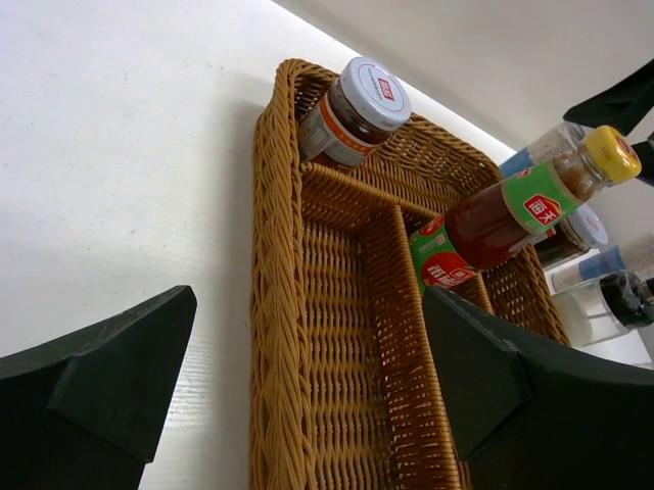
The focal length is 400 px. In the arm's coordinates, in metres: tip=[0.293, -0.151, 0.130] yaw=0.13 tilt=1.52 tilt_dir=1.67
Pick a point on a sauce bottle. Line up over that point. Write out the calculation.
Sauce bottle: at (511, 209)
Going straight down, the gripper lands at: (198, 379)
Offset right in the picture ≈ 0.134 m
Offset up in the picture ≈ 0.092 m
Picture right, in the arm's axes = (cos(yaw), sin(yaw)) = (cos(0.13), sin(0.13)) = (0.992, 0.130)
Picture up, in the arm's axes = (-sin(yaw), cos(yaw)) = (-0.130, 0.992)
Move = offset right · picture right + offset up · picture up = 0.134 · (0.992, 0.130) + 0.092 · (-0.130, 0.992) = (0.121, 0.109) m
Target = tip + move = (0.293, -0.151) + (0.121, 0.109) = (0.414, -0.042) m
Distance to move = √(0.121² + 0.109²) = 0.163 m
Already lined up (within 0.02 m)? 0.163 ≥ 0.02, so no
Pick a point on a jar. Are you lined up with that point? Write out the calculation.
Jar: at (353, 107)
Going straight down, the gripper lands at: (198, 379)
Offset right in the picture ≈ 0.046 m
Offset up in the picture ≈ 0.177 m
Picture right, in the arm's axes = (cos(yaw), sin(yaw)) = (cos(0.13), sin(0.13)) = (0.992, 0.130)
Picture up, in the arm's axes = (-sin(yaw), cos(yaw)) = (-0.130, 0.992)
Move = offset right · picture right + offset up · picture up = 0.046 · (0.992, 0.130) + 0.177 · (-0.130, 0.992) = (0.023, 0.182) m
Target = tip + move = (0.293, -0.151) + (0.023, 0.182) = (0.316, 0.031) m
Distance to move = √(0.023² + 0.182²) = 0.183 m
Lined up (within 0.02 m)? 0.183 ≥ 0.02, so no
